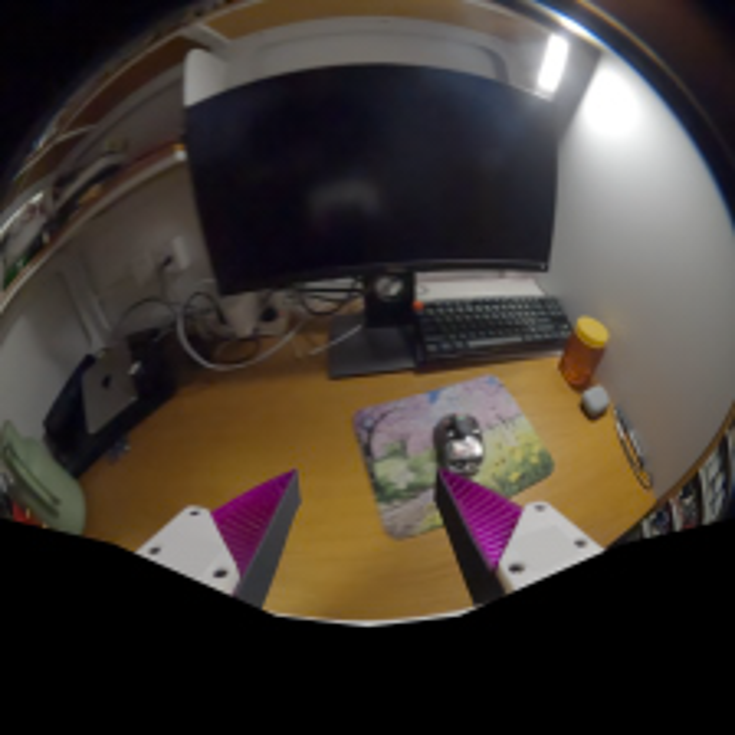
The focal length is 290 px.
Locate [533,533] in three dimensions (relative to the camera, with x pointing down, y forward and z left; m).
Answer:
(0.060, 0.076, -0.059)

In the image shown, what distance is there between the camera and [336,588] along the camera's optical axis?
260mm

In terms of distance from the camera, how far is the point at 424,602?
240 millimetres

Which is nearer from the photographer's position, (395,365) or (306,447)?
(306,447)

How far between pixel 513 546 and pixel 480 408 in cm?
39.2

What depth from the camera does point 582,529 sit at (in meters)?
0.26

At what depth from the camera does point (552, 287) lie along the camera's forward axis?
1.827 feet

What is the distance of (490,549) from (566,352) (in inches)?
20.57

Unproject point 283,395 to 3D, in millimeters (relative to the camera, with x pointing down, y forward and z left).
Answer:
(51, 492, 149)

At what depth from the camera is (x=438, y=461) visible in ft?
1.25

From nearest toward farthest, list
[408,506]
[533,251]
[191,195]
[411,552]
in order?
[411,552], [408,506], [533,251], [191,195]

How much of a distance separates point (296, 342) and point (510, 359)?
43.9cm

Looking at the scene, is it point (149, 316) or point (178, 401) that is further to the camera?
point (149, 316)

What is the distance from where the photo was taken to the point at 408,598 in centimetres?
24.6

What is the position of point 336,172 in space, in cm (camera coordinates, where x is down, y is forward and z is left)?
(-25.1, 30.7, 4.1)

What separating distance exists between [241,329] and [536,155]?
2.113 ft

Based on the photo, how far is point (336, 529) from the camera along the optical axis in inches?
12.58

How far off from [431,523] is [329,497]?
0.14 metres

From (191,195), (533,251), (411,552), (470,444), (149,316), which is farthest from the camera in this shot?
(149,316)

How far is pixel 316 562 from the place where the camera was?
0.29 meters

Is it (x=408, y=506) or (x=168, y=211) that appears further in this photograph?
(x=168, y=211)

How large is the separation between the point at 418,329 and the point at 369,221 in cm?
22.9

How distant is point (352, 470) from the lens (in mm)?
382
